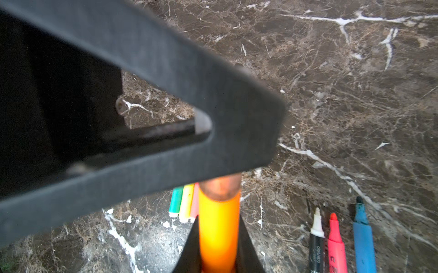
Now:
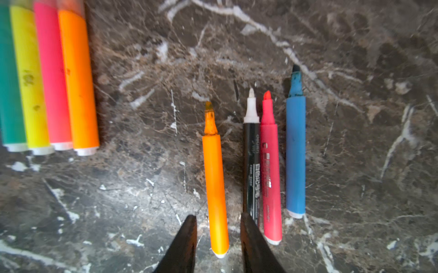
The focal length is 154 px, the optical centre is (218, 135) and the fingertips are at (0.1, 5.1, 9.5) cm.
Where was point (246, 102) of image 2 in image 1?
[313, 217]
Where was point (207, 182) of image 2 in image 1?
out of view
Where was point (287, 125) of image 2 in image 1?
[355, 246]
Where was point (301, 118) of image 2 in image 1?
[368, 244]
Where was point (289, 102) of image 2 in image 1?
[355, 226]
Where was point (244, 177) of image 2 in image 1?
out of view
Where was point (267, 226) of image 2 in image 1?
out of view
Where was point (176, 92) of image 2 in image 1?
[264, 198]
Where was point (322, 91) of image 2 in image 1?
[389, 222]
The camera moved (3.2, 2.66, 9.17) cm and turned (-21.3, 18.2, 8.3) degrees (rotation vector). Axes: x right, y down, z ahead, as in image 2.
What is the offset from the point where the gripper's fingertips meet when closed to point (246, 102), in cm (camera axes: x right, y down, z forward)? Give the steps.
In image 1: (313, 217)
Lens distortion: small, but non-square pixels can throw off triangulation
Depth by eye ≈ 13.6 cm
Right of the camera = (x − centre x) × depth ÷ focal length = (246 − 218) × 13.6 ÷ 154 = 2.5 cm
Down from the camera = (y − centre y) × depth ÷ focal length = (102 − 135) × 13.6 ÷ 154 = -2.9 cm
Offset = (right, down, depth) − fingertips = (2.5, -2.9, 13.6) − (0.1, 5.1, 9.5) = (2.4, -8.0, 4.1) cm
Would the fingertips close on that exact spot? no
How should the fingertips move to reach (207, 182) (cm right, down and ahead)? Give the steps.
In image 1: out of view, so can't triangulate
Depth by eye ≈ 12.3 cm
Right of the camera ≈ -0.8 cm
Down from the camera ≈ 3.5 cm
Offset = (right, down, depth) − fingertips = (-0.8, 3.5, 12.3) − (0.1, 5.1, 9.5) = (-0.9, -1.6, 2.8) cm
Would the fingertips close on that exact spot? no
